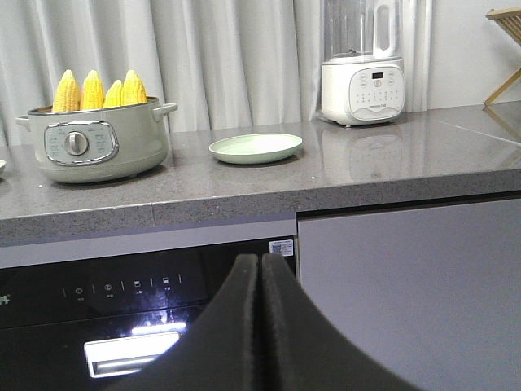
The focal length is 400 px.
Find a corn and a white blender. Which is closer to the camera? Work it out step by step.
Corn: pixel (98, 90), depth: about 86.6 cm
White blender: pixel (362, 66), depth: about 103.7 cm
Compare the depths: 86.6 < 103.7
Closer to the camera: corn
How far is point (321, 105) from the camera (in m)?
1.258
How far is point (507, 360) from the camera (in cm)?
81.0
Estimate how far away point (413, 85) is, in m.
1.260
